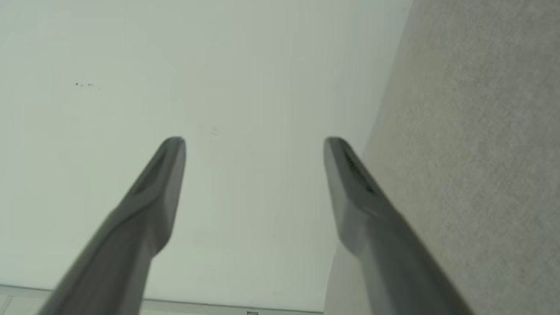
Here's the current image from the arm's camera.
[request] distance camera the spot at (205,7)
Roughly is fine. Reply in plain English.
[reply] Approximately 549 millimetres.
[request] How far does the spot at (139,240) lie from the point of view of this shot? Roughly is fine. Reply in plain English.
[reply] 76 millimetres, roughly.
[request] which one closer to camera, the spot at (404,252) or the spot at (499,155)? Reply in plain English.
[reply] That would be the spot at (404,252).
[request] From where this photo was taken, how far away is the spot at (523,88)? Roughly is fine. Reply in plain English.
[reply] 200 millimetres.
[request] how far away is the spot at (57,123) from the camera in this shot
Roughly is fine. Reply in plain English.
[reply] Its depth is about 696 millimetres.
[request] Where along the depth axis is the spot at (100,13), counting from the camera? Roughly is fine. Reply in plain English.
[reply] The spot at (100,13) sits about 554 millimetres away.
[request] Estimate the real-world distance between the spot at (523,88) and the spot at (205,7). Roughly is fine. Reply in plain English.
[reply] I'd say 482 millimetres.
